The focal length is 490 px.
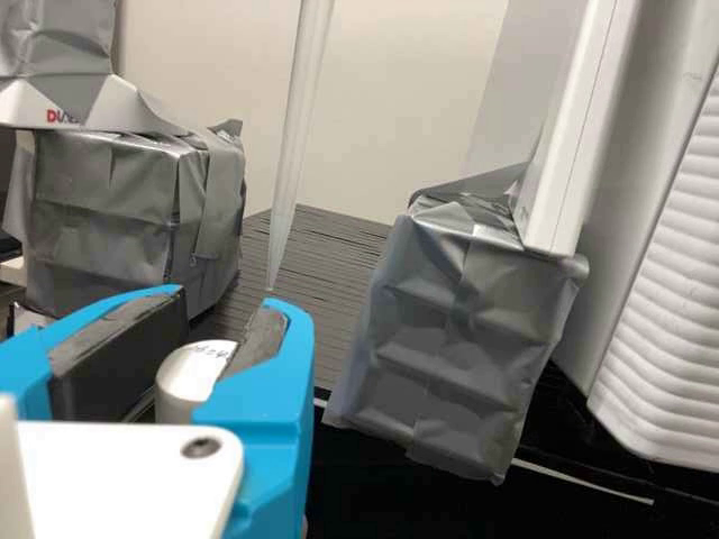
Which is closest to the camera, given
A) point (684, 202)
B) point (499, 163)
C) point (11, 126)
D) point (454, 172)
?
point (684, 202)

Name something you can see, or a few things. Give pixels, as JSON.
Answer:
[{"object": "cap", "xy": [198, 376]}]

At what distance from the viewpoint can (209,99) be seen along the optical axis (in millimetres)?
837

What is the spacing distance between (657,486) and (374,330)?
0.175 m

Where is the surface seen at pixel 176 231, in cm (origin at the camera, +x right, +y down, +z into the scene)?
(-10.2, -2.2, 27.6)

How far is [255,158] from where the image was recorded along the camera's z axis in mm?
839

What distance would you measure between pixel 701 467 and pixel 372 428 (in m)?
0.142

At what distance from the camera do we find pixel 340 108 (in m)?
0.788

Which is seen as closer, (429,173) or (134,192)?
(134,192)

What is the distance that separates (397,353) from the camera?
23.7cm

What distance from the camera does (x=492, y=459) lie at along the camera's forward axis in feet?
0.792

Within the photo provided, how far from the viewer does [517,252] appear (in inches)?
8.30

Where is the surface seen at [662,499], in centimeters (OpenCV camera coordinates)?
(16.0, 12.1, 26.2)

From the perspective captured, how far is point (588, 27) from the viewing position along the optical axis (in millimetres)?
200

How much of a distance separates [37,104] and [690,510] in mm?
402

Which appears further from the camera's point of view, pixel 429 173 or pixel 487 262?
pixel 429 173

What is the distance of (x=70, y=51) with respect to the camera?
265 mm

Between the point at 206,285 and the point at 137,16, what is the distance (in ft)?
2.370
